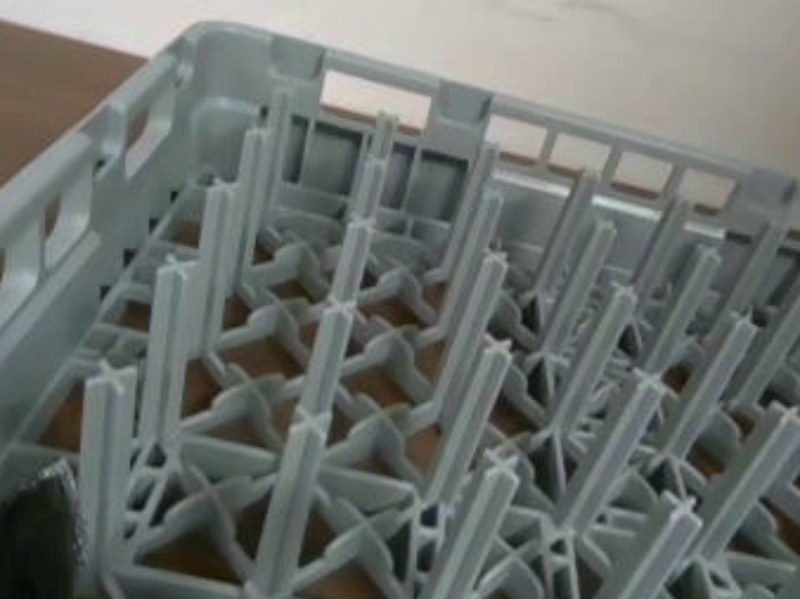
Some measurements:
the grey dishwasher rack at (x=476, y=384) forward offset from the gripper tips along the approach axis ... 14.0 centimeters
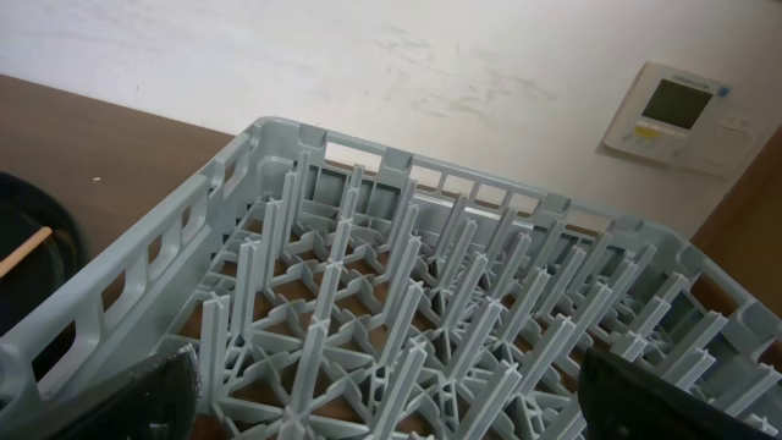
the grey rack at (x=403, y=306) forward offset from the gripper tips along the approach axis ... 14.0 centimeters
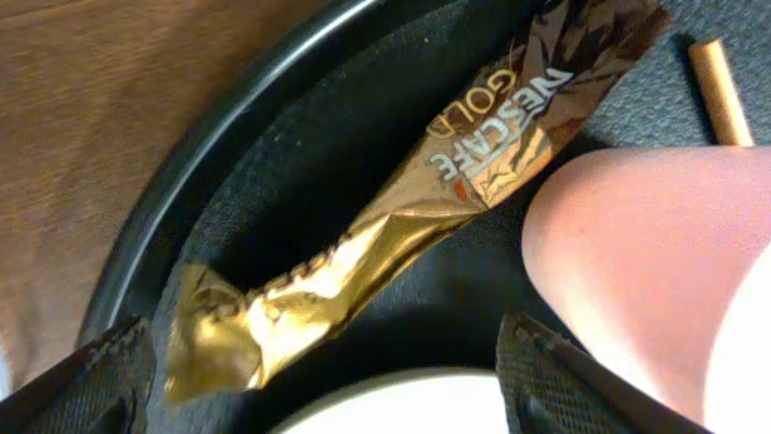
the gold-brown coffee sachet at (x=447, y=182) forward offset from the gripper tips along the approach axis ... 5.4 centimeters
